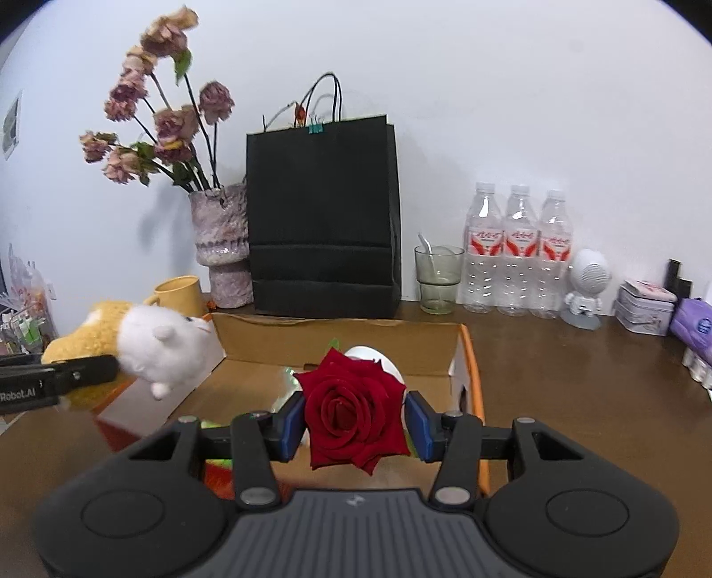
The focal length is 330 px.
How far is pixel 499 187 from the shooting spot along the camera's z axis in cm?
50.5

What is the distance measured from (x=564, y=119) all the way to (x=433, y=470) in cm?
58.5

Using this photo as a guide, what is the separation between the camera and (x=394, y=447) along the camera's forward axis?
12.1 cm

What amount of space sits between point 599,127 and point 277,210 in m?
0.600

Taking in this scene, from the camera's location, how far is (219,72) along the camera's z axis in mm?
523

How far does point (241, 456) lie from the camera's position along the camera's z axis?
7.0 cm

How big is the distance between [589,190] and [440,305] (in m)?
0.360

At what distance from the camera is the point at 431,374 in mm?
390

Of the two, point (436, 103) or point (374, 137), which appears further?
point (436, 103)

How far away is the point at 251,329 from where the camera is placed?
41.8 cm

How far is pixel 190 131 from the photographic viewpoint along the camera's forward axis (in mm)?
424

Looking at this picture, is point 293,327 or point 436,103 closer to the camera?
point 293,327

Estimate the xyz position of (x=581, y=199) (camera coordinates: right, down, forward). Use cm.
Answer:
(40.2, -21.7, 46.5)

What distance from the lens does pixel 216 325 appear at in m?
0.428

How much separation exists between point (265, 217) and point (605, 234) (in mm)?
619

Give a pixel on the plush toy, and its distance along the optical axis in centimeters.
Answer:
[151, 343], 18.0 centimeters

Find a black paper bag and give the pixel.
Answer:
[323, 222]

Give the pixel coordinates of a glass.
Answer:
(438, 278)

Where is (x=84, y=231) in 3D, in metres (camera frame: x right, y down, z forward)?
(-0.963, -0.315, 0.842)

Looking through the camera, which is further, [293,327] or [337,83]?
[337,83]
